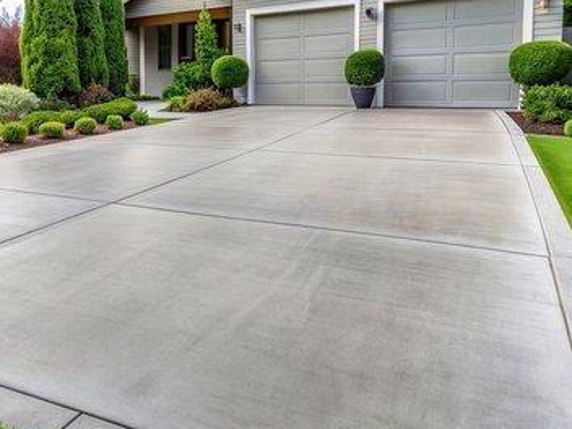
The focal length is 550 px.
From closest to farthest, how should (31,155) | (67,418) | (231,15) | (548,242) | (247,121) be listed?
(67,418) < (548,242) < (31,155) < (247,121) < (231,15)

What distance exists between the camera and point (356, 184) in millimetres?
4685

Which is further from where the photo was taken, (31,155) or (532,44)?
(532,44)

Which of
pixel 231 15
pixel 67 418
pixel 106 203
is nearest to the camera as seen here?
pixel 67 418

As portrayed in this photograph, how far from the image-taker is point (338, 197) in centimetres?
428

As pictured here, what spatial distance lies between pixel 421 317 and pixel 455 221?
1.45 m

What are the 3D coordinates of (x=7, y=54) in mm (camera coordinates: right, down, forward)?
(-7005, -4024, 12984)

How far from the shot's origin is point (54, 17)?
32.6 ft

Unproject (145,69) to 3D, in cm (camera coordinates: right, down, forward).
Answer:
(-459, -474, 1727)

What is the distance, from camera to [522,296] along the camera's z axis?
2592mm

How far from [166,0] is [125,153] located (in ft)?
36.7

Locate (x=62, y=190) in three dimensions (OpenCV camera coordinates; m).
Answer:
(-1.90, -0.20, 4.47)

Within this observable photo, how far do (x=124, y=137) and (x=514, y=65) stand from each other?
266 inches

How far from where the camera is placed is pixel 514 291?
2.64 metres

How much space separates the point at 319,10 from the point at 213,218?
9.73 metres

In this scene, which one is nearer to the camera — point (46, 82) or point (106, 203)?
point (106, 203)

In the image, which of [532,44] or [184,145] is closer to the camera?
[184,145]

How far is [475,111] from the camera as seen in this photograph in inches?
411

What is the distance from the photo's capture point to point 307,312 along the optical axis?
239cm

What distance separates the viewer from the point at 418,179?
486 cm

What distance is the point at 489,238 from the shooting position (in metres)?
3.36

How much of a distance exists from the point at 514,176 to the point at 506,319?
288 centimetres

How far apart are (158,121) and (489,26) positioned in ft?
21.4
